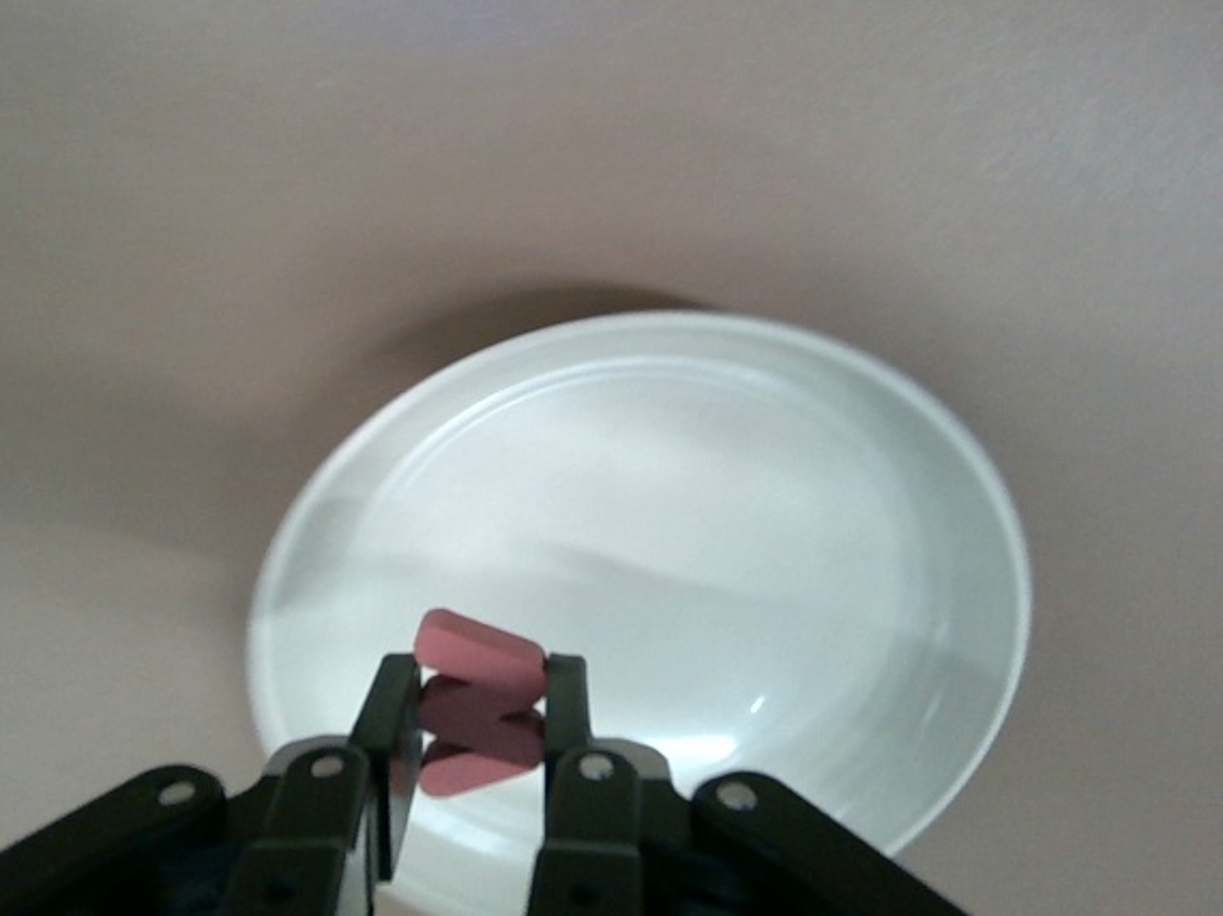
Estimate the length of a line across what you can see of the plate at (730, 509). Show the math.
Physical size: about 18.4 cm
Opposite edges: (299, 499), (1029, 620)
Size in pixels = sqrt((1029 - 299)^2 + (620 - 499)^2) = 740 px
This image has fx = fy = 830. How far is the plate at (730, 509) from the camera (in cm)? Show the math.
Depth = focal length * physical size / size in pixels = 830 * 18.4 / 740 = 20.6 cm
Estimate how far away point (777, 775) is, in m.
0.250
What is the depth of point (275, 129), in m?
0.185
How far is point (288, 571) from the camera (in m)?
0.201
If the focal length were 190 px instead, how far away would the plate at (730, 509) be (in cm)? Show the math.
Depth = focal length * physical size / size in pixels = 190 * 18.4 / 740 = 4.7 cm
